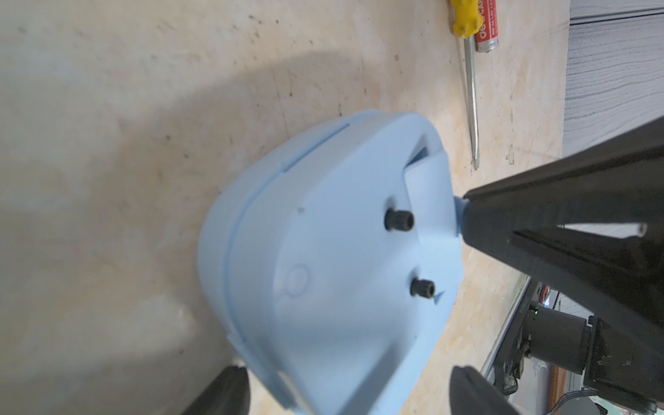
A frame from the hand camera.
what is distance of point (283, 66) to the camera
approximately 9.5 cm
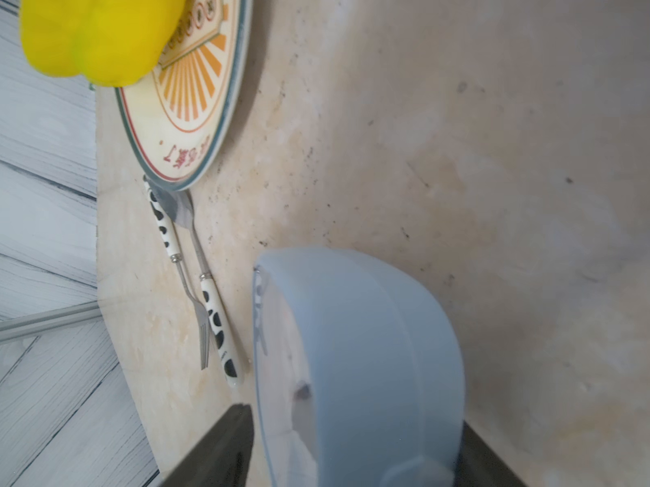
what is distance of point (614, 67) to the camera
approximately 6.2 cm
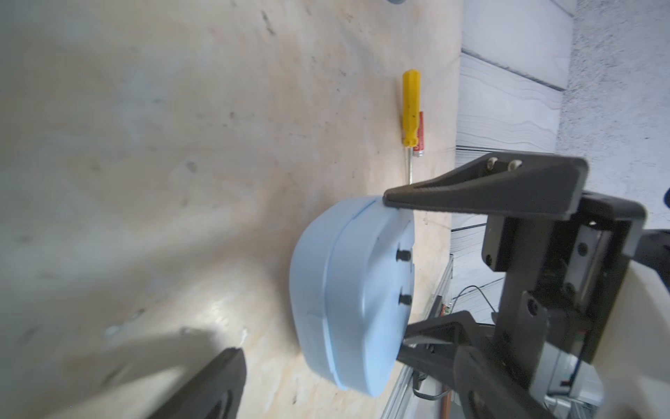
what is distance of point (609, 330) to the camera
approximately 9.4 cm
